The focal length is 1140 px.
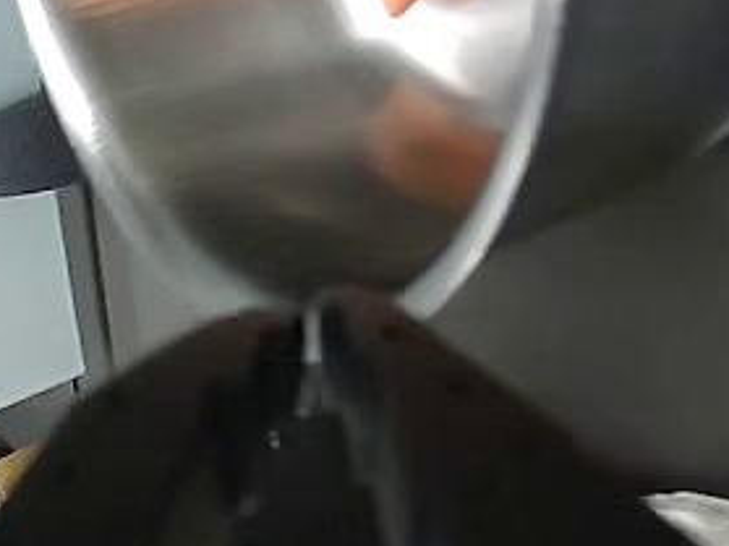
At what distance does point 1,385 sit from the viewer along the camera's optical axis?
609 mm

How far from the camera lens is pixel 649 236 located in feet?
0.930

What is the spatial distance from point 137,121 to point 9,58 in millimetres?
278

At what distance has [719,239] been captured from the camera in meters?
0.265

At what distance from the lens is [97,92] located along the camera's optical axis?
28.8 centimetres

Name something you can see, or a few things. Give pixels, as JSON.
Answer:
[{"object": "blurred pan", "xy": [265, 118]}]

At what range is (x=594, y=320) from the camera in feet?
1.016

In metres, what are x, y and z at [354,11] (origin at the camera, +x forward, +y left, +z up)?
(0.319, 0.003, 0.076)

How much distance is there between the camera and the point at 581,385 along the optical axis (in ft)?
1.053

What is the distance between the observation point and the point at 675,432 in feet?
0.969

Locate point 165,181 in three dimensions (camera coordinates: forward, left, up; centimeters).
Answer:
(27.6, 4.9, 2.3)

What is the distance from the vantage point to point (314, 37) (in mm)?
316
